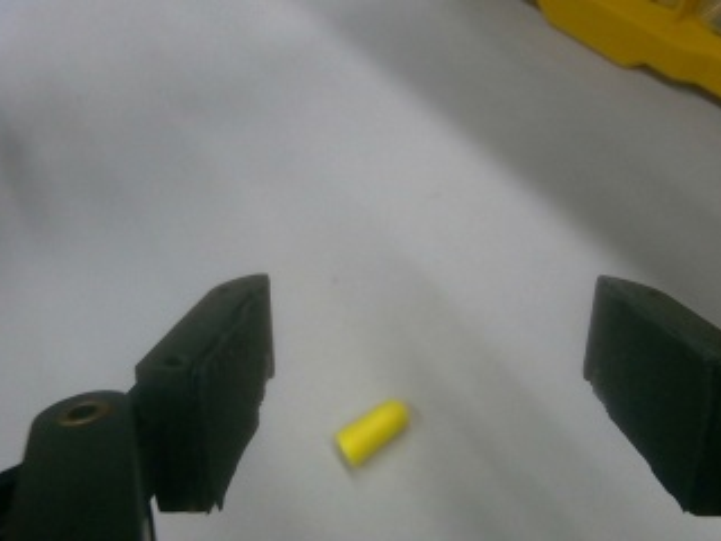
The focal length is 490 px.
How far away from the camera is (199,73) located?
267 mm

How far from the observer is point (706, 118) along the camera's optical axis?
202mm

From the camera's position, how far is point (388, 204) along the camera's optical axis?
0.21 meters

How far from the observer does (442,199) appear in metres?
0.20

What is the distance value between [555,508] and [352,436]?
0.214 ft

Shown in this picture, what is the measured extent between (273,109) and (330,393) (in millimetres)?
146

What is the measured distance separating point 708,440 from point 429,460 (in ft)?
0.33

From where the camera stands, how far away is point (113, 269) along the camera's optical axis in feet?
0.70

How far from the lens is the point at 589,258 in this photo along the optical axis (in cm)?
18.1

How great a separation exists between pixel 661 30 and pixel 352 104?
0.14 meters

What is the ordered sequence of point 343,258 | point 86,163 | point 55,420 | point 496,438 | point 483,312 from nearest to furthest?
point 55,420
point 496,438
point 483,312
point 343,258
point 86,163

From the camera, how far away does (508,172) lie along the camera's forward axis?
205 mm

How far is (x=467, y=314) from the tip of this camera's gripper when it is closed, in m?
0.07

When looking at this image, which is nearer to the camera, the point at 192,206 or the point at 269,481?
the point at 269,481

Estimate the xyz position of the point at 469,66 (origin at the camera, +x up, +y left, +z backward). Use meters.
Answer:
(0.101, -0.054, -0.239)

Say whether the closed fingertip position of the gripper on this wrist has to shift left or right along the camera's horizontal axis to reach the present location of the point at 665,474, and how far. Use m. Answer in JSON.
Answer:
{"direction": "right", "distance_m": 0.034}

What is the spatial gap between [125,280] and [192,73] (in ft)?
0.41

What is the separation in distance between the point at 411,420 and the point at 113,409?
11.4 cm

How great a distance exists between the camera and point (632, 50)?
21.2 cm

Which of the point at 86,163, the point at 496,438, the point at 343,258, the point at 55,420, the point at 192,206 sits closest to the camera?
the point at 55,420

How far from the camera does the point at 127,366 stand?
19.0 cm

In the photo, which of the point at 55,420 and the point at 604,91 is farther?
the point at 604,91

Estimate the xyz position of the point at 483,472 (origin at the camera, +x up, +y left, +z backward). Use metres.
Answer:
(-0.064, -0.039, -0.153)

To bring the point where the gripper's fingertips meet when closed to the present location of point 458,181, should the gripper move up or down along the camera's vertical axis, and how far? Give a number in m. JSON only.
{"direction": "up", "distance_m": 0.044}

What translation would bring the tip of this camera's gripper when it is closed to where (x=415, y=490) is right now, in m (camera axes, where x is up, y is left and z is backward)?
(-0.063, -0.003, -0.042)

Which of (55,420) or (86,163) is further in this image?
(86,163)

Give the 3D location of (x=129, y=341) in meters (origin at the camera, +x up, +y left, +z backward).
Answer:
(-0.028, 0.090, -0.196)
